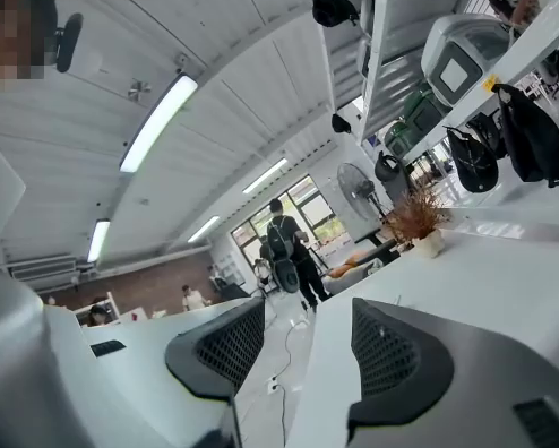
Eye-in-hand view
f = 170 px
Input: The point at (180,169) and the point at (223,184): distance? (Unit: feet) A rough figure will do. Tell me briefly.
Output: Around 4 feet, point to point.
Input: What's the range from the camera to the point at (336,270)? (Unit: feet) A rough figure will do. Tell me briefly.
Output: 7 feet.
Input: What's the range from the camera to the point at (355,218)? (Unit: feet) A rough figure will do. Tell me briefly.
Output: The depth is 13 feet.
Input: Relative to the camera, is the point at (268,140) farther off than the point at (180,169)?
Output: yes
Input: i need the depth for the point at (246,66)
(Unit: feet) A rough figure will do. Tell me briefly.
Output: 5 feet or so.
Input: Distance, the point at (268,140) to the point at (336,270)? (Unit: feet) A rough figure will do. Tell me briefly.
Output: It comes to 9 feet.
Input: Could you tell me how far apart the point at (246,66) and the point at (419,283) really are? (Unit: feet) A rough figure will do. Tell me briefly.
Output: It comes to 8 feet.
